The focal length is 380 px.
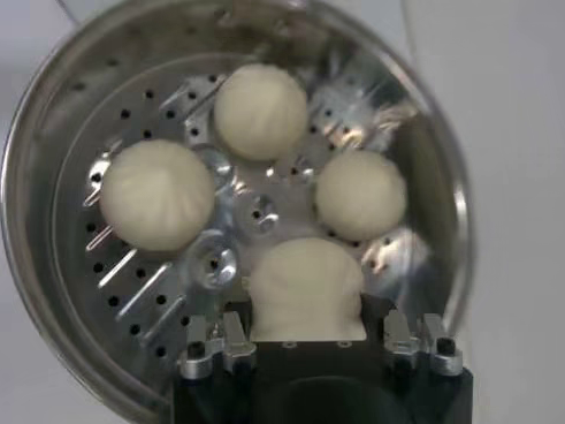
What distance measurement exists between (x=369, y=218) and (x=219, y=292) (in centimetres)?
12.5

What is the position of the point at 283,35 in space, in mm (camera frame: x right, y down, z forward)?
(1, -143, 309)

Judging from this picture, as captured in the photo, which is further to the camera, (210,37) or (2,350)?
(2,350)

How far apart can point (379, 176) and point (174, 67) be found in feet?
0.597

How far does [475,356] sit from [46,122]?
0.519 metres

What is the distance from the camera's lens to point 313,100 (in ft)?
1.112

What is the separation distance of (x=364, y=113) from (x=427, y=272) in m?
0.145

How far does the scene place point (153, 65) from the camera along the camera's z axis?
0.291m

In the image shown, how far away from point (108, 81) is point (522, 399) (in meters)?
0.527

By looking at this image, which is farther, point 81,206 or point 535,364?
point 535,364

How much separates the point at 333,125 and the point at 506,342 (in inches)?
13.37

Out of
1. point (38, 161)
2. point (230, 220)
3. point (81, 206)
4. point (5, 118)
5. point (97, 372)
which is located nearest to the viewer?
point (97, 372)

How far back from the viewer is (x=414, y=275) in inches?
11.81

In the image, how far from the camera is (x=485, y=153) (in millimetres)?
489

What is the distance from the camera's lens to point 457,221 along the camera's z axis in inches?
10.95

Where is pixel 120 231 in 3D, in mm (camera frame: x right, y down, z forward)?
(-103, 12, 243)

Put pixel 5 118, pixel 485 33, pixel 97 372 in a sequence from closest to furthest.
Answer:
pixel 97 372
pixel 5 118
pixel 485 33

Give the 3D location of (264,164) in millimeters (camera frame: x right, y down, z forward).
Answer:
(-15, -39, 310)

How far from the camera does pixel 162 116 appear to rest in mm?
297

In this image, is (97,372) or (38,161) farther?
(38,161)

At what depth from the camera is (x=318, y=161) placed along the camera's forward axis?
32.6cm

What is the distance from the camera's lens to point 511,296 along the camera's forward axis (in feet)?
1.451

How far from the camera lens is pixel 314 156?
32.7 centimetres
